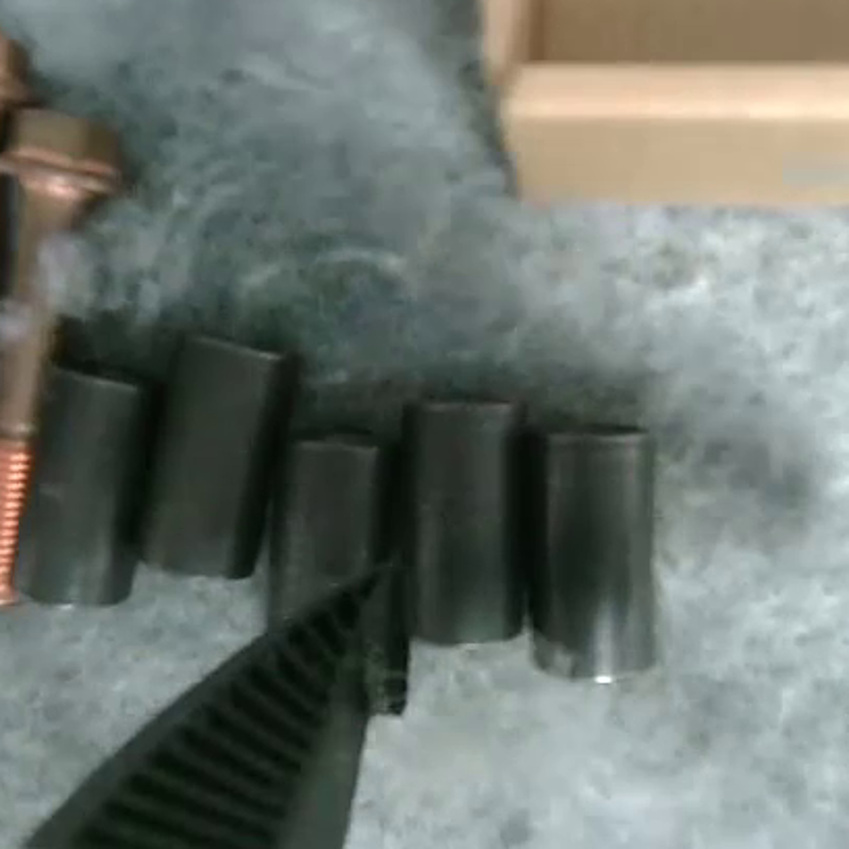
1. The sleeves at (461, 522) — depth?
The estimated depth of the sleeves at (461, 522) from the camera is 12.5 centimetres.
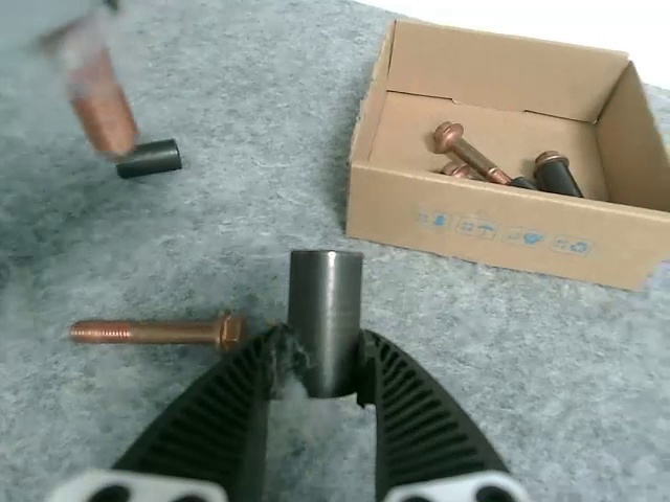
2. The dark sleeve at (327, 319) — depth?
The estimated depth of the dark sleeve at (327, 319) from the camera is 12.3 centimetres.
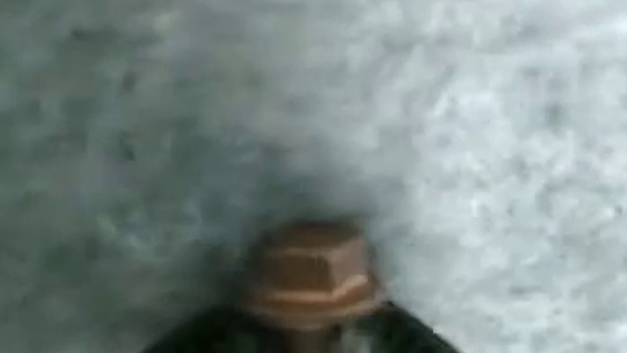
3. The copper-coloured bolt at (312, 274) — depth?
The estimated depth of the copper-coloured bolt at (312, 274) from the camera is 11.2 centimetres.
